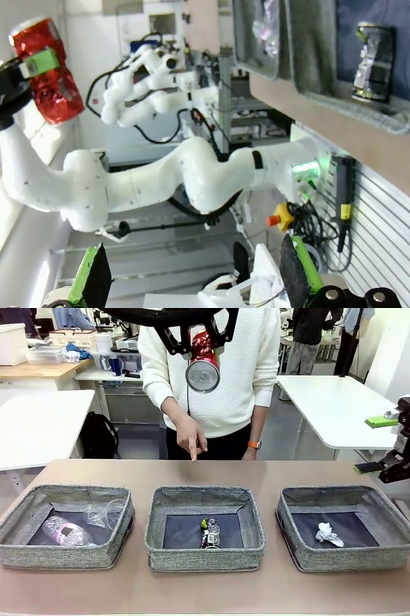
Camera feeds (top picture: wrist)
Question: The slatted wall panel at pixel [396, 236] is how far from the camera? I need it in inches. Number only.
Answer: 23.3

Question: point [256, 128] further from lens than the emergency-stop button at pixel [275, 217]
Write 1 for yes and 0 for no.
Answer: 1

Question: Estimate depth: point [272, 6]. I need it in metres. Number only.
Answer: 0.672

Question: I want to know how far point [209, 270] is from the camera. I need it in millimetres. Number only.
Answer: 3734

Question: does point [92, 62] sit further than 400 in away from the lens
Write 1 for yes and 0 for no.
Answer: 0

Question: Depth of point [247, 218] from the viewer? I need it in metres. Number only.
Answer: 4.100

